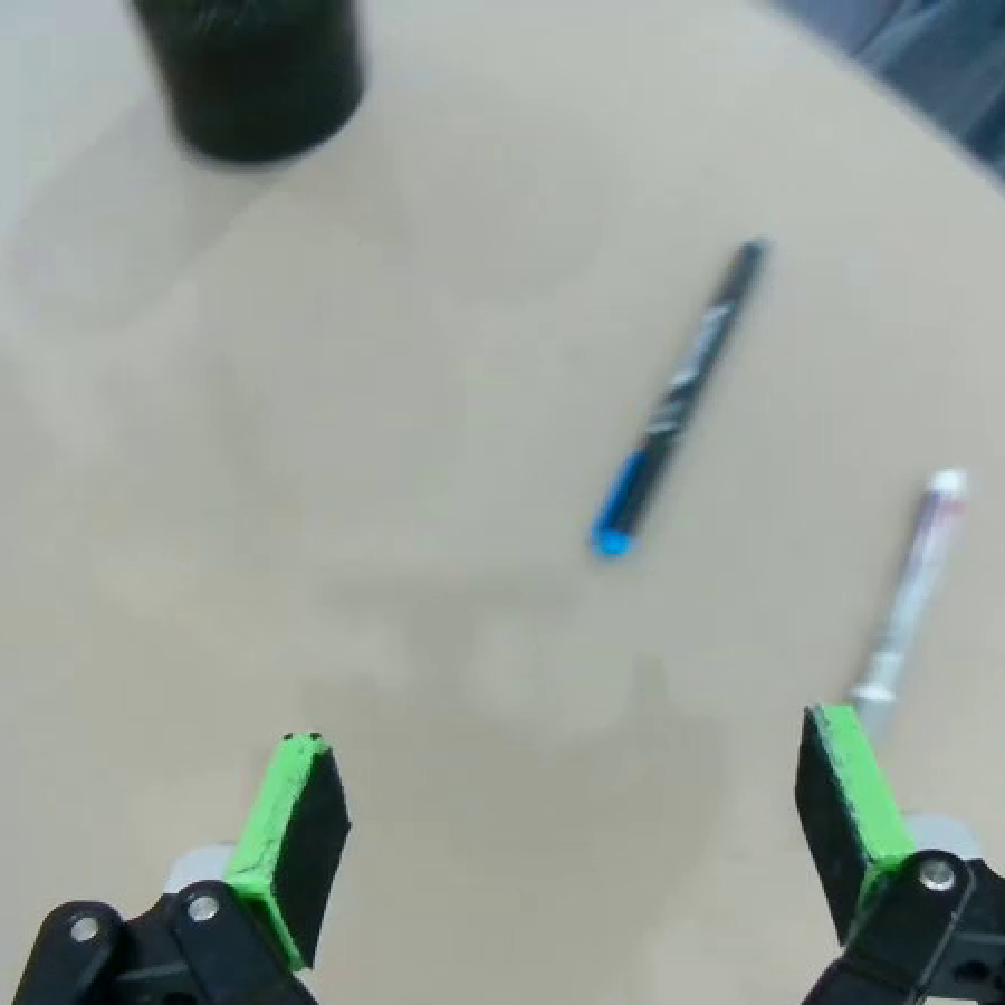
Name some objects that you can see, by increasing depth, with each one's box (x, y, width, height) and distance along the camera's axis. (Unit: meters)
1. black cup: [134, 0, 230, 163], 0.220 m
2. black pen: [592, 239, 176, 319], 0.267 m
3. white pen: [851, 469, 116, 275], 0.293 m

